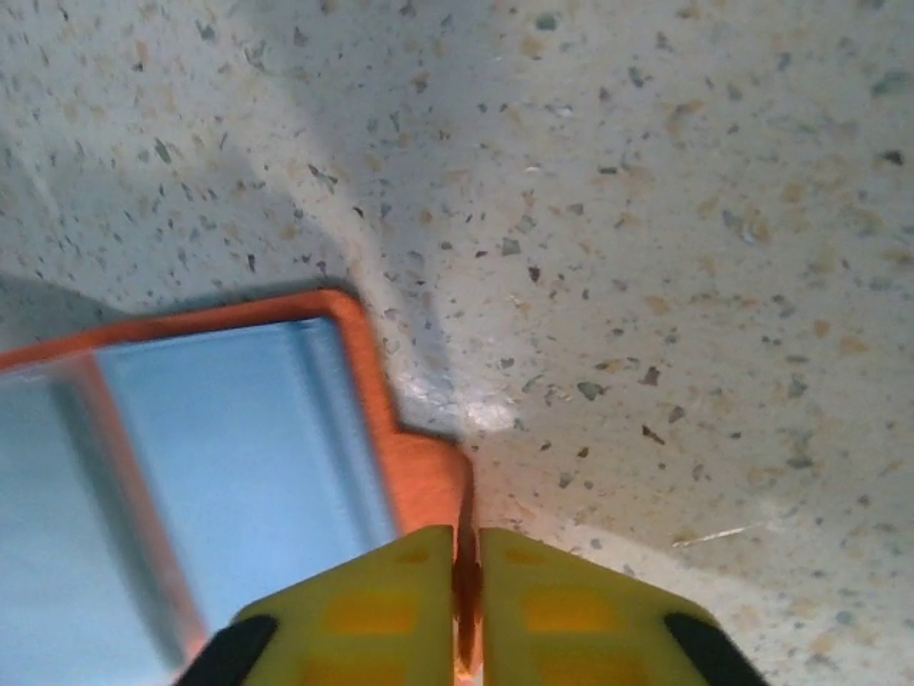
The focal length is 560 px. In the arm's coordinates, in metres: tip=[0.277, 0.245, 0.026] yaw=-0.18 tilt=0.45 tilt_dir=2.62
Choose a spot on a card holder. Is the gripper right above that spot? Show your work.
Card holder: pixel (229, 443)
Where the gripper would land: (502, 504)
Offset right in the image ≈ -0.062 m
Offset up in the image ≈ 0.004 m
Image right, in the arm's axes = (cos(yaw), sin(yaw)) = (cos(-0.18), sin(-0.18)) = (0.984, -0.179)
Image up, in the arm's axes = (-sin(yaw), cos(yaw)) = (0.179, 0.984)
Move = offset right × image right + offset up × image up = -0.062 × (0.984, -0.179) + 0.004 × (0.179, 0.984) = (-0.060, 0.015) m
New position = tip + move = (0.277, 0.245) + (-0.060, 0.015) = (0.217, 0.260) m
Distance to move = √((-0.060)² + 0.015²) = 0.062 m
Lined up (within 0.02 m)? 0.062 ≥ 0.02, so no
